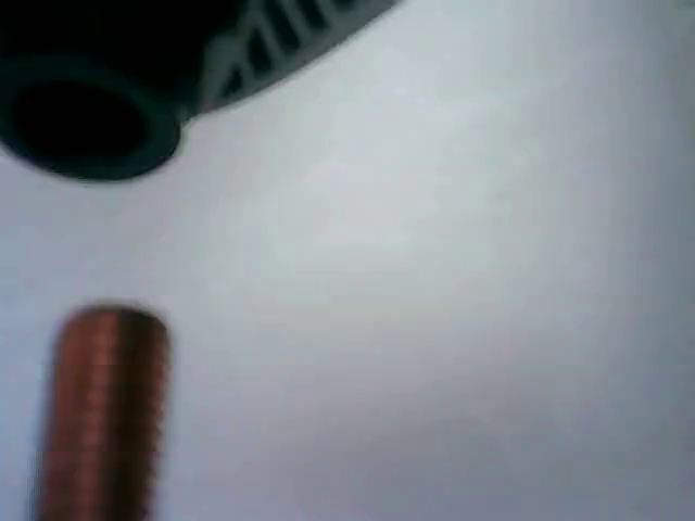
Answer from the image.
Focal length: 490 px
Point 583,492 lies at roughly 24.2 centimetres from the camera.
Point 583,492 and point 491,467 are 4.6 centimetres apart.
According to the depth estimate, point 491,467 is 24.6 centimetres from the camera.
